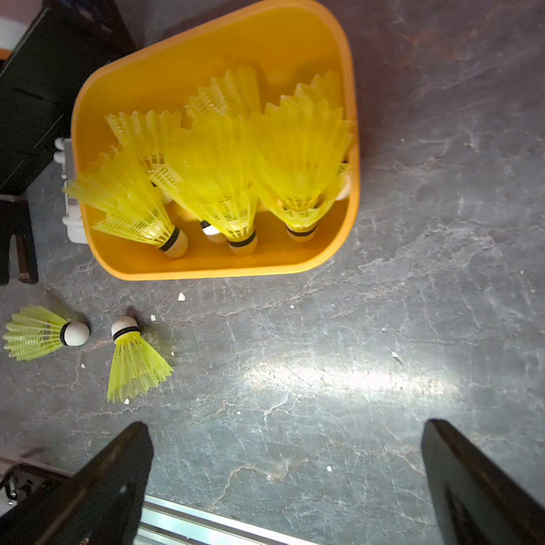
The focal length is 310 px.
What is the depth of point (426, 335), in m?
0.246
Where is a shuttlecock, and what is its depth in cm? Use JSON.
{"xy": [41, 332], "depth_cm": 36.3}
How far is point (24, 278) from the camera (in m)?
0.410
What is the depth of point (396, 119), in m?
0.235
